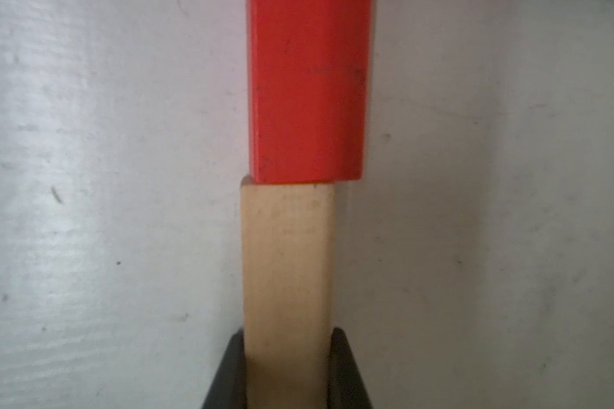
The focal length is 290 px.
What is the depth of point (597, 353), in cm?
13.7
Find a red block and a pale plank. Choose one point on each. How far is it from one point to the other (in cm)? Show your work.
Red block: pixel (308, 56), depth ~ 6.7 cm
Pale plank: pixel (285, 256), depth ~ 7.6 cm
Difference across the image ~ 4.5 cm
Depth difference = 7.6 - 6.7 = 0.9 cm
Total distance = sqrt(difference across the image**2 + depth difference**2) = sqrt(4.5**2 + 0.9**2) = 4.6 cm
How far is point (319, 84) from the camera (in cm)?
6.8
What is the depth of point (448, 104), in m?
0.097
